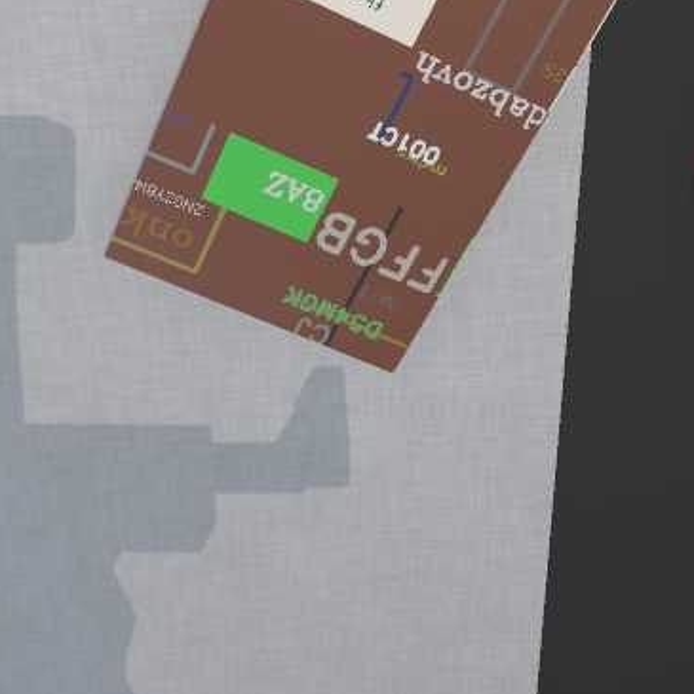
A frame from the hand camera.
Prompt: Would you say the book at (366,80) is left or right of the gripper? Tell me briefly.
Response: Going by the photo, right.

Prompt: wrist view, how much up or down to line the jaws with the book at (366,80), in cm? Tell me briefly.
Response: 0.9 centimetres up in the wrist view.

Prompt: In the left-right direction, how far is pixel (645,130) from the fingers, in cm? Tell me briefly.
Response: It comes to 11.8 centimetres to the right.

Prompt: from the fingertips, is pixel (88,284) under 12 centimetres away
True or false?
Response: false

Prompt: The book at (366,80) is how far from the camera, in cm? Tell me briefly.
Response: Estimated at 32.1 centimetres.

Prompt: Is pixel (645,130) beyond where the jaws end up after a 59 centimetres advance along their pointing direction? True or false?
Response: false

